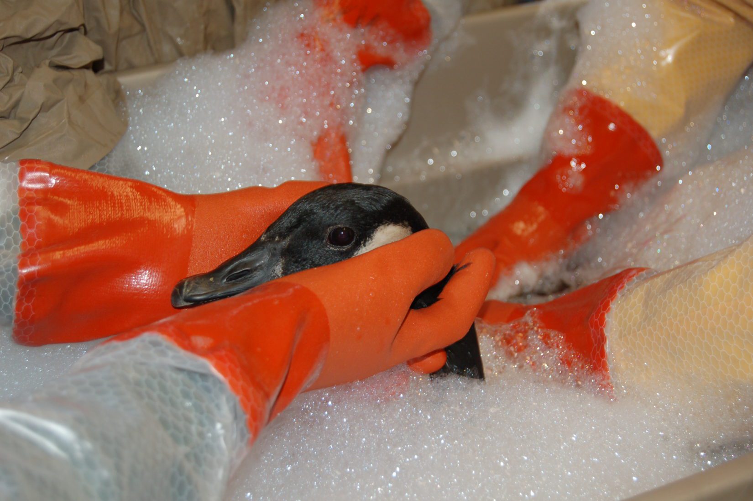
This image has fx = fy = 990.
How far from the camera would you say the orange glove textured grip near (334, 314) is? Answer in a sentence.
The camera is separated from the orange glove textured grip near (334, 314) by 0.472 m.

